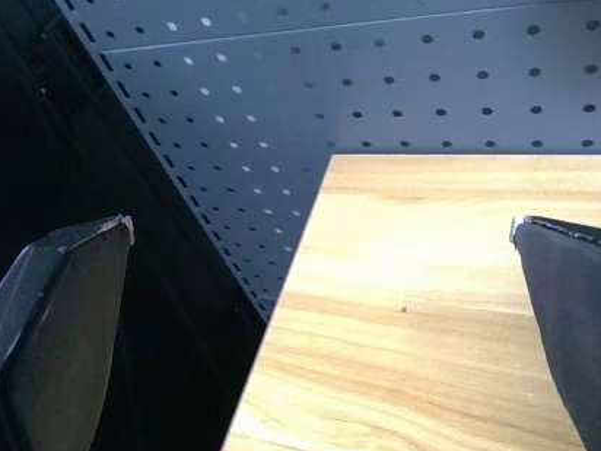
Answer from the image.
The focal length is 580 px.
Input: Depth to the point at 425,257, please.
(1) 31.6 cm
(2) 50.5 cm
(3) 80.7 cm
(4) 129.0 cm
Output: 1
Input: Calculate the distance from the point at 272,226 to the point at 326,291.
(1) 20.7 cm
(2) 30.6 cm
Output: 1
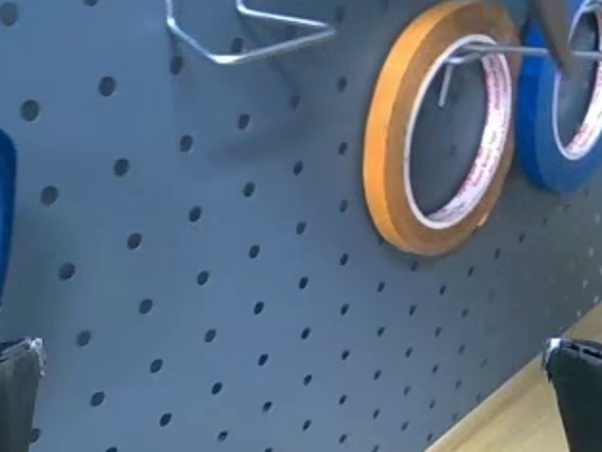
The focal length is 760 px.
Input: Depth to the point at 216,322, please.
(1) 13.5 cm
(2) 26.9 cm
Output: 2
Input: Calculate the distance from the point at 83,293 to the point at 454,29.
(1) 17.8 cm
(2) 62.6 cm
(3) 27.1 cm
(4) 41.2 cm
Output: 1
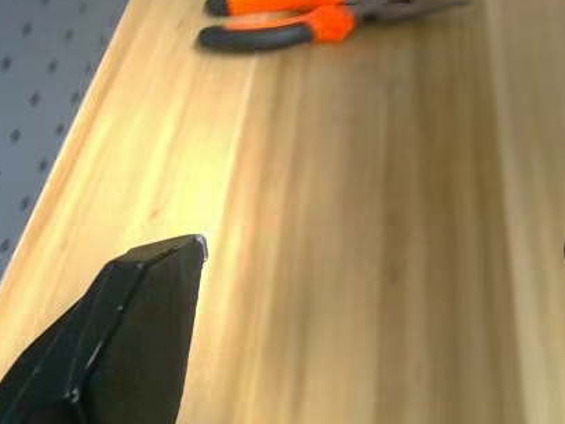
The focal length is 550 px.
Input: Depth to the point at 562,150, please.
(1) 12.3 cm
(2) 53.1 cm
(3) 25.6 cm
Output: 3
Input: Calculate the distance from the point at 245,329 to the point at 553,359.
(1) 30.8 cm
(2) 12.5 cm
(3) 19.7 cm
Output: 2
